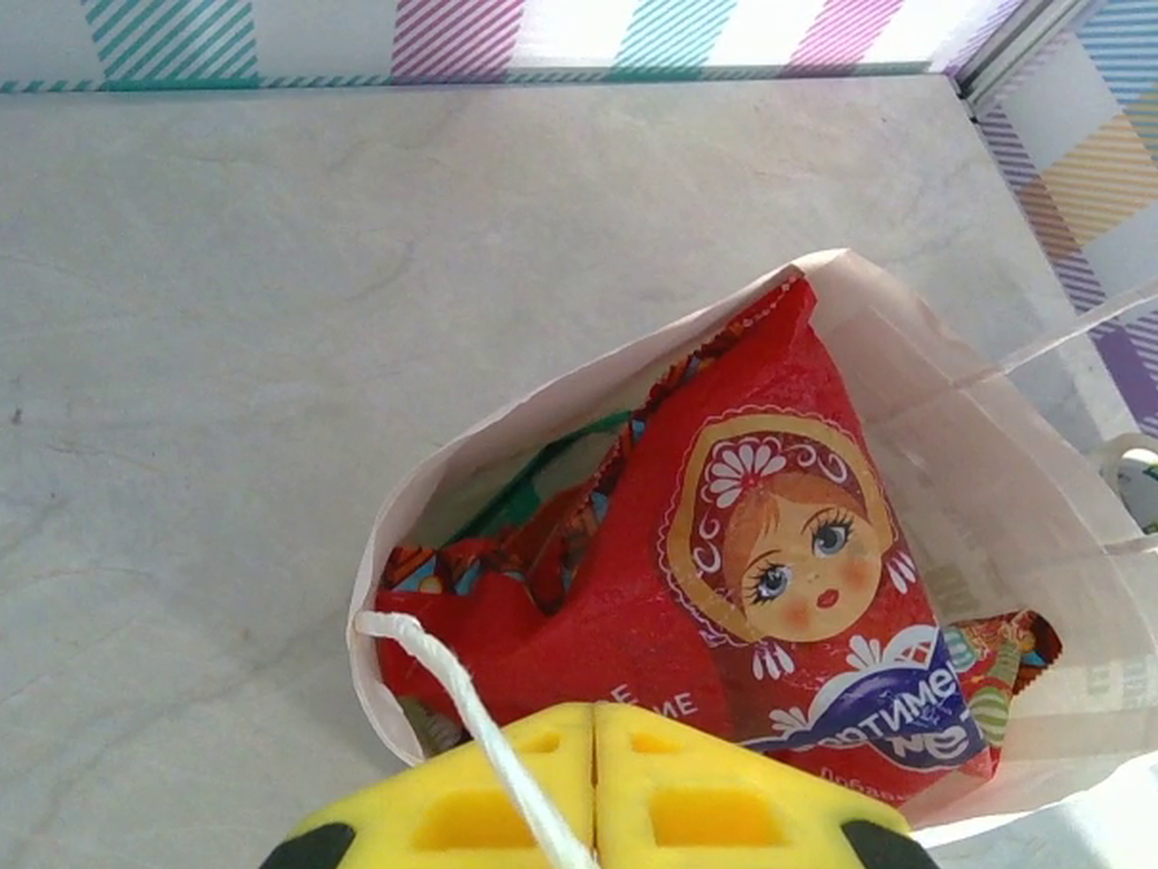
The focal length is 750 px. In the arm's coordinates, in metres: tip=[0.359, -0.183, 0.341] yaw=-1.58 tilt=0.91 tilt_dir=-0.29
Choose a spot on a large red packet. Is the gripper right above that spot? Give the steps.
Large red packet: pixel (753, 573)
Spot straight below the gripper: (377, 775)
Error right in the image ≈ 0.075 m
Error up in the image ≈ 0.048 m
Image right, in the arm's axes = (cos(yaw), sin(yaw)) = (cos(-1.58), sin(-1.58)) = (-0.009, -1.000)
Image up, in the arm's axes = (-sin(yaw), cos(yaw)) = (1.000, -0.009)
Move = error right × image right + error up × image up = 0.075 × (-0.009, -1.000) + 0.048 × (1.000, -0.009) = (0.047, -0.075) m
Goal = tip + move = (0.359, -0.183) + (0.047, -0.075) = (0.406, -0.258) m
Distance to move = √(0.047² + (-0.075)²) = 0.089 m
Lined up (within 0.02 m)? 0.089 ≥ 0.02, so no
